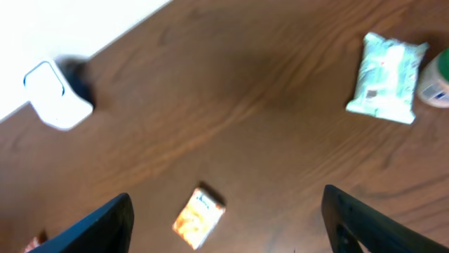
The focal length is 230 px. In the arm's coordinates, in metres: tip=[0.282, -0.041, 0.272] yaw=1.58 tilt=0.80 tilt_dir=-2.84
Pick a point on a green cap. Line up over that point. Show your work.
Green cap: pixel (442, 69)
Spot straight below the gripper: (275, 205)
Error right in the picture: about 0.218 m
Error up in the picture: about 0.160 m
Picture right, in the arm's axes = (cos(yaw), sin(yaw)) = (cos(1.58), sin(1.58)) = (-0.009, 1.000)
Picture up, in the arm's axes = (-sin(yaw), cos(yaw)) = (-1.000, -0.009)
Move = error right * picture right + error up * picture up = 0.218 * (-0.009, 1.000) + 0.160 * (-1.000, -0.009) = (-0.162, 0.217) m
Goal = tip + move = (0.282, -0.041) + (-0.162, 0.217) = (0.120, 0.176) m
Distance to move = sqrt((-0.162)^2 + 0.217^2) = 0.271 m
Lined up to begin with (within 0.02 m)? 0.271 >= 0.02, so no
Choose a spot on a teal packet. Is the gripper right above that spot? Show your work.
Teal packet: pixel (382, 101)
Spot straight below the gripper: (275, 205)
Error right in the picture: about 0.166 m
Error up in the picture: about 0.144 m
Picture right, in the arm's axes = (cos(yaw), sin(yaw)) = (cos(1.58), sin(1.58)) = (-0.009, 1.000)
Picture up, in the arm's axes = (-sin(yaw), cos(yaw)) = (-1.000, -0.009)
Move = error right * picture right + error up * picture up = 0.166 * (-0.009, 1.000) + 0.144 * (-1.000, -0.009) = (-0.145, 0.165) m
Goal = tip + move = (0.282, -0.041) + (-0.145, 0.165) = (0.137, 0.124) m
Distance to move = sqrt((-0.145)^2 + 0.165^2) = 0.220 m
Lined up (within 0.02 m)? 0.220 >= 0.02, so no
